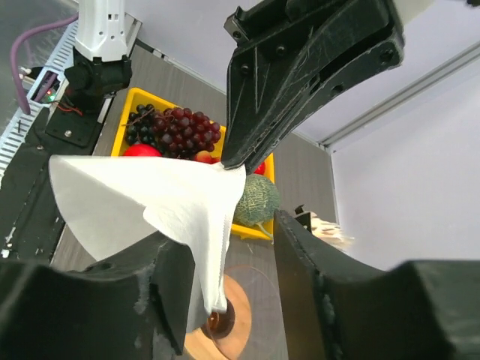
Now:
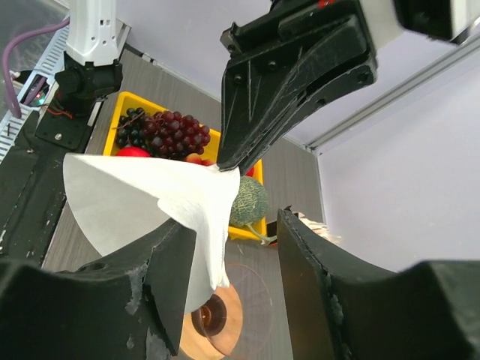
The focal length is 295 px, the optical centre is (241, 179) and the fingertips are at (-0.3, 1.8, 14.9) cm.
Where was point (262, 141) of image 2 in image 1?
[271, 135]
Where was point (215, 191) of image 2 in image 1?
[218, 192]
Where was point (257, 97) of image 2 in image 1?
[265, 86]
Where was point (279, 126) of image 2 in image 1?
[289, 117]
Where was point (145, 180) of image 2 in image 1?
[135, 184]
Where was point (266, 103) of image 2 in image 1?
[273, 92]
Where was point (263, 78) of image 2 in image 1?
[272, 66]
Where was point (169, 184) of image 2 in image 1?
[163, 187]
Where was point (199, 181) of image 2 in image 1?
[200, 182]
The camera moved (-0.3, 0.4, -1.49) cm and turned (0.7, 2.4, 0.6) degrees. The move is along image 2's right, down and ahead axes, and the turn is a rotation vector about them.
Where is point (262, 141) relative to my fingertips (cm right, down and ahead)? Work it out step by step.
Same point in image 1: (271, 135)
Lens distortion: small
Corrected for the turn = (271, 135) rotated by (-0.7, -2.4, -0.6) degrees = (258, 139)
Shift in x = 258 − 262 = -4 px, too small to triangulate
Estimated depth ≈ 20.4 cm
Right of the camera = (x − centre x) × depth / focal length = (262 − 241) × 20.4 / 295 = 1.5 cm
Down from the camera = (y − centre y) × depth / focal length = (141 − 179) × 20.4 / 295 = -2.6 cm
From the fingertips = (right, down, depth) − fingertips = (1.5, -2.6, 20.4) − (-0.3, 1.8, 14.9) = (1.8, -4.4, 5.5) cm
Between the fingers? no
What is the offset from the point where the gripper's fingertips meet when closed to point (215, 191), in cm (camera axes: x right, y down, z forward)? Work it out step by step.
Same point in image 1: (218, 192)
Lens distortion: small
Corrected for the turn = (218, 192) rotated by (-0.7, -2.4, -0.6) degrees = (206, 196)
Shift in x = 206 − 215 = -9 px, too small to triangulate
Estimated depth ≈ 17.1 cm
Right of the camera = (x − centre x) × depth / focal length = (215 − 241) × 17.1 / 295 = -1.5 cm
Down from the camera = (y − centre y) × depth / focal length = (191 − 179) × 17.1 / 295 = 0.7 cm
From the fingertips = (right, down, depth) − fingertips = (-1.5, 0.7, 17.1) − (-0.3, 1.8, 14.9) = (-1.2, -1.1, 2.2) cm
Between the fingers? no
